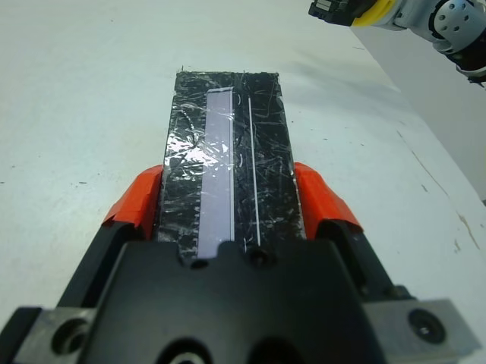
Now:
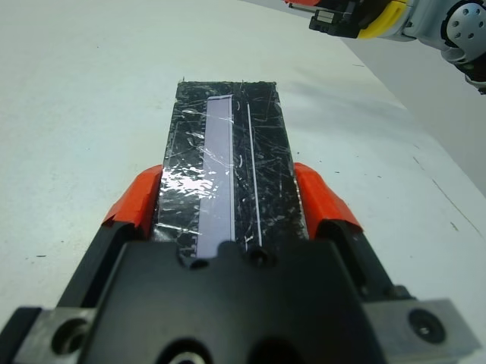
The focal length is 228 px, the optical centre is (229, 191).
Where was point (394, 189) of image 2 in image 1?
[377, 158]
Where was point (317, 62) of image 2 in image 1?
[318, 44]
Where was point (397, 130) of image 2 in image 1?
[388, 109]
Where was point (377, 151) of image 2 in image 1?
[367, 126]
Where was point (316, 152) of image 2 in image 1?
[310, 124]
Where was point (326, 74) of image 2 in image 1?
[326, 56]
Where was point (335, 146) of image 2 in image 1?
[328, 121]
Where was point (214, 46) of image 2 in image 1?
[219, 25]
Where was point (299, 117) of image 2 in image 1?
[297, 94]
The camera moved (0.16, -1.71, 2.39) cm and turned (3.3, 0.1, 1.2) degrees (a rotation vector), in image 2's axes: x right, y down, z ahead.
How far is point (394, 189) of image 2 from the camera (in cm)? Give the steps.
Match in image 1: (377, 158)
Lens distortion: small
With the camera's turn undone = (377, 158) rotated by (-3.3, -0.1, -1.2) degrees = (375, 168)
Shift in y = 168 − 189 = -21 px
Pixels from centre = 168 − 191 = -23 px
Depth = (focal length × move down − pixels from centre × move ahead) ÷ shift = (228 × (-1.71) − (-23) × 2.39) ÷ (-21) = (-389.88 − (-54.97)) ÷ (-21) = -334.91 ÷ (-21) = 15.9 cm
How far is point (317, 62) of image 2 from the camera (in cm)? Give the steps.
Match in image 1: (318, 44)
Lens distortion: small
With the camera's turn undone = (318, 44) rotated by (-3.3, -0.1, -1.2) degrees = (312, 60)
Shift in x = 312 − 317 = -5 px, too small to triangulate
Depth ≈ 33.3 cm
